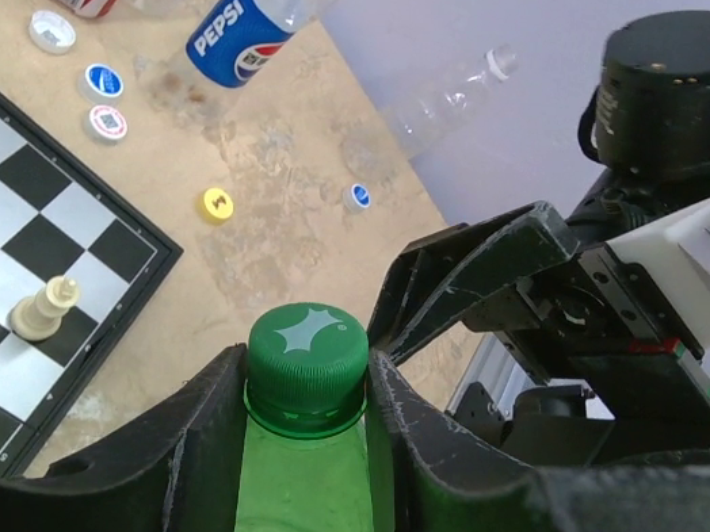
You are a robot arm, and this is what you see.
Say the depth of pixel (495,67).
52.1 cm.
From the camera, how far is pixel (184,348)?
38.3 cm.
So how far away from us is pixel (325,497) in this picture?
14.1 cm.
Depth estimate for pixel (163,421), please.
9.1 cm.
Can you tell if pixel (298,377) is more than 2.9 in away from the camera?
Yes.
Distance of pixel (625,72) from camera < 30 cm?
Yes.
